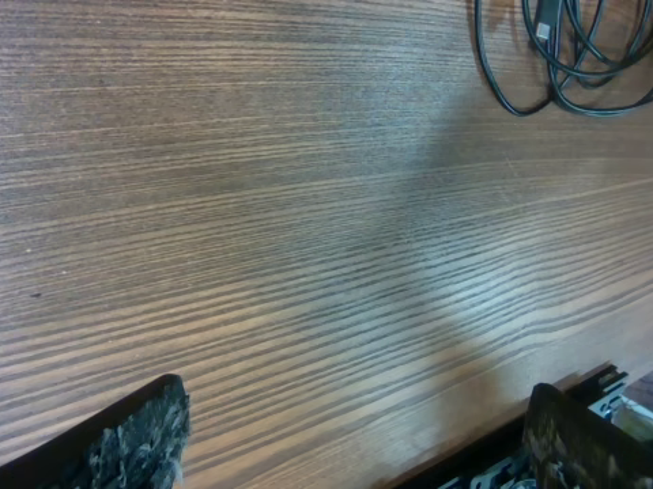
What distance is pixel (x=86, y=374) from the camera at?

~21.0 centimeters.

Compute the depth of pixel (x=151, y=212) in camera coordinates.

~19.7 centimeters.

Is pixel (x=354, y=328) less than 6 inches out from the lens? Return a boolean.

False

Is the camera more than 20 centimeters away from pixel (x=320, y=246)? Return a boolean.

True

